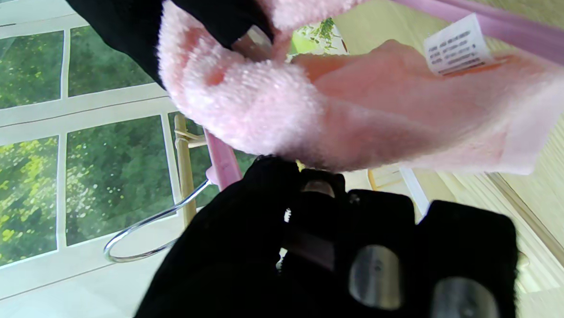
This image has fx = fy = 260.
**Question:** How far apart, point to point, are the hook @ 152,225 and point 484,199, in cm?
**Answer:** I get 48.4 centimeters.

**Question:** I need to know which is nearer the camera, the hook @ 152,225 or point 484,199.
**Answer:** Looks like point 484,199.

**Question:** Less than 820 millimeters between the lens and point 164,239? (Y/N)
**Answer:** Y

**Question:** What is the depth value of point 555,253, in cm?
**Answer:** Estimated at 24.2 centimeters.

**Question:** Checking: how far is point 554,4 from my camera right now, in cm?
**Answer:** Looks like 19.0 centimeters.

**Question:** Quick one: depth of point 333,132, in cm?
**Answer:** It's about 12.4 centimeters away.

